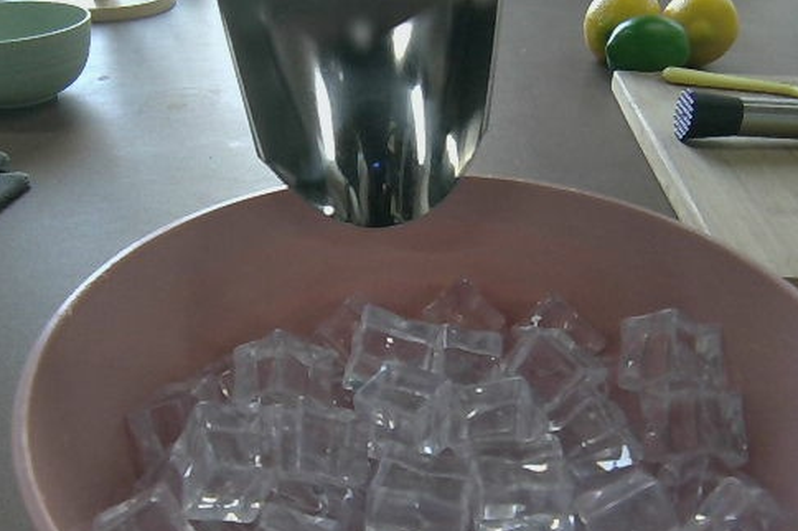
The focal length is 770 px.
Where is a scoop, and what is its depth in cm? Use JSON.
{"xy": [365, 45], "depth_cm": 22.5}
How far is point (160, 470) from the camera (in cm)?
21.8
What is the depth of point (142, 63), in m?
0.689
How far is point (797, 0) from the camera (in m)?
0.926
